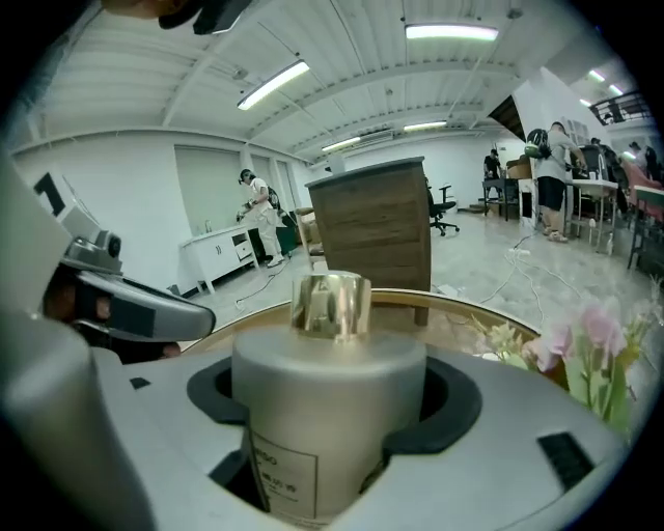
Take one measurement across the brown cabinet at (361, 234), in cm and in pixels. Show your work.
Physical span ≈ 45.0 cm
Edge pixels: (322, 242), (428, 222)
Span in pixels = √((428 − 322)² + (242 − 222)²) = 108 px
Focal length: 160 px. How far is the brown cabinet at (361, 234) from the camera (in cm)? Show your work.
Depth = focal length × physical span / span in pixels = 160 × 45.0 / 108 = 66.7 cm
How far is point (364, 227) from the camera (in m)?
0.624
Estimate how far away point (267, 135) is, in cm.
299.0
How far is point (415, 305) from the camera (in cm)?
25.5
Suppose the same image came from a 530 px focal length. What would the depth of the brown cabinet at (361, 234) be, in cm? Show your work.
Depth = focal length × physical span / span in pixels = 530 × 45.0 / 108 = 220.8 cm
